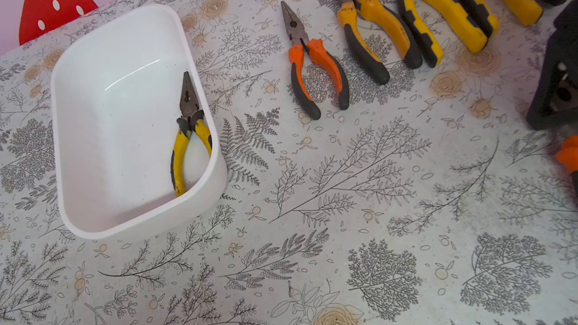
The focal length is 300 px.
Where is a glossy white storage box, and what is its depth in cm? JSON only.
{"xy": [116, 78], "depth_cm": 37.1}
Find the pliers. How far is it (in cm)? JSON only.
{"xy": [308, 45], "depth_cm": 31.7}
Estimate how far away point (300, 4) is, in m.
0.36
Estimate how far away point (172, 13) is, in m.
0.31
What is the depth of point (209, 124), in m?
0.26
